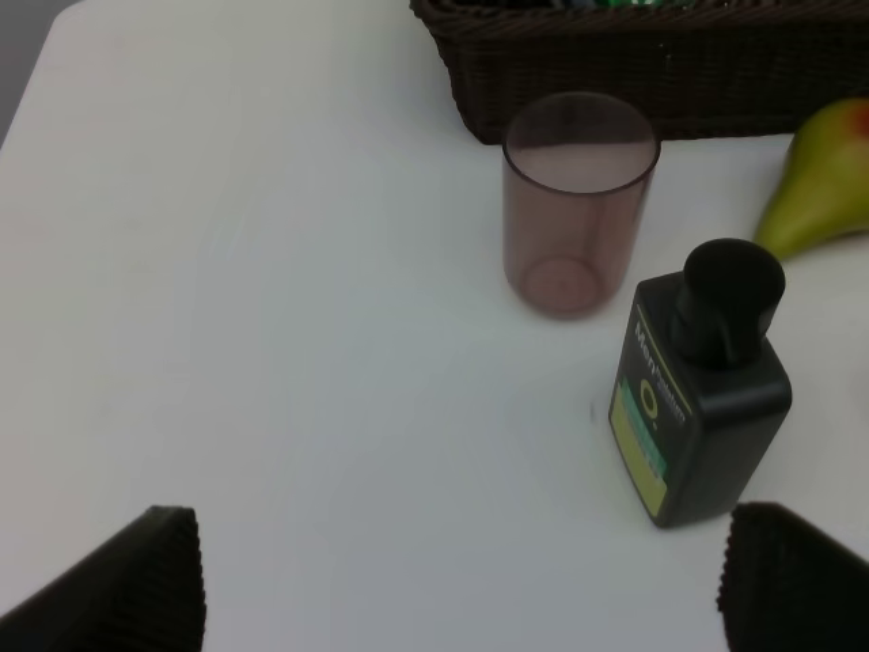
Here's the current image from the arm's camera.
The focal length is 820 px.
**Question:** If y counts upward from the bottom of the image, does min(y of the pear, y of the pump bottle seen at (x=699, y=400)) equal the y of the pear? Return JSON.
**Answer:** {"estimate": "no"}

**Question:** To grab the pear, should the gripper head left or right in the camera's view? Return JSON.
**Answer:** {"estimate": "right"}

**Question:** In a depth map coloured red for near and blue for far, would the pump bottle seen at (x=699, y=400) be bluer than the pear? Return JSON.
**Answer:** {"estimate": "no"}

**Question:** With y measured upward from the image's bottom edge, which of the pump bottle seen at (x=699, y=400) or the pear comes first when sorting by y ascending? Return JSON.
**Answer:** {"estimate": "the pump bottle"}

**Question:** Which border of the frame, left or right, lies nearest the pear? Return JSON.
**Answer:** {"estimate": "right"}

**Question:** Is `depth(the pear) - depth(the pump bottle seen at (x=699, y=400))` negative or positive? Return JSON.
**Answer:** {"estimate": "positive"}

